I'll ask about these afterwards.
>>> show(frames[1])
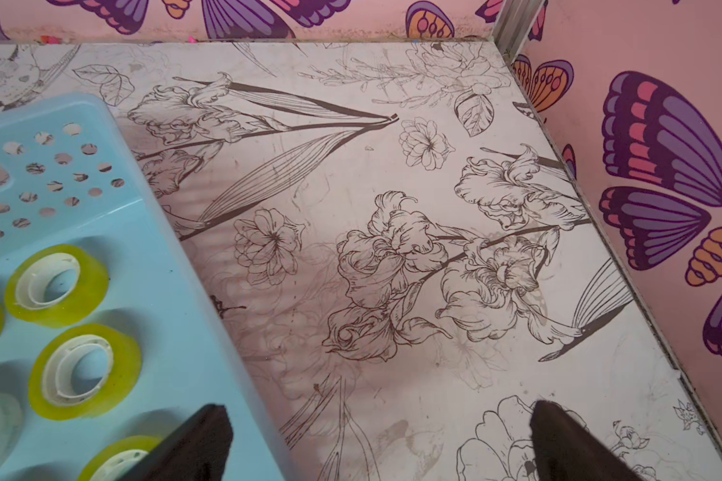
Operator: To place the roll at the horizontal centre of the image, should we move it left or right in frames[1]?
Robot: right
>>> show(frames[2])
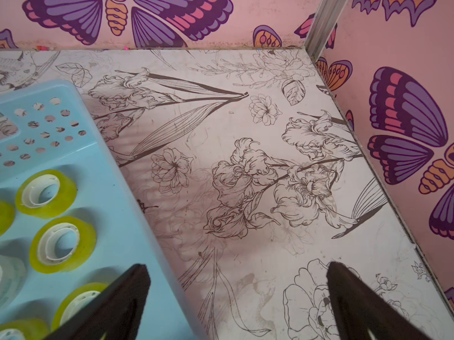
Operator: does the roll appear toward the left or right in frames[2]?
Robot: left
